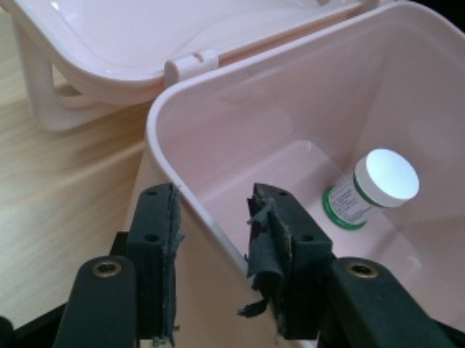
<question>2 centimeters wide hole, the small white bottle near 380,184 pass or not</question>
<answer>no</answer>
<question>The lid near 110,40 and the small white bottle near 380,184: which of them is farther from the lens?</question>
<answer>small white bottle</answer>
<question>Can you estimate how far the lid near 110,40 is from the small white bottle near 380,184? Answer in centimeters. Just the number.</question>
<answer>18.8</answer>
